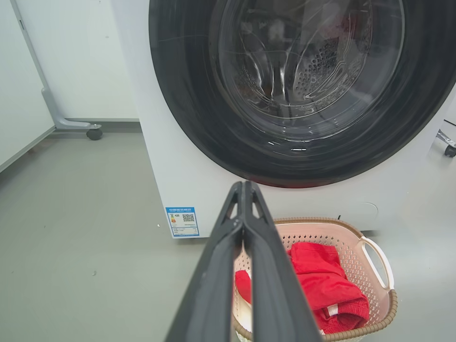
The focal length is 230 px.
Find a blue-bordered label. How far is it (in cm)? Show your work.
Pixel: (182, 215)
Edge pixels: (170, 223), (196, 219)
Span in the image = sqrt((196 - 170)^2 + (223 - 219)^2) = 26 px
Actual span: about 6.8 cm
Distance from the camera = focal length * actual span / span in the image = 230 * 6.8 / 26 = 60.2 cm
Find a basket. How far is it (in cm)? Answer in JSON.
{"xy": [328, 231], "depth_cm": 50.6}
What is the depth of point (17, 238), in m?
0.614
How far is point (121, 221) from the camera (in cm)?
69.1
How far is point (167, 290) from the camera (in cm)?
53.1
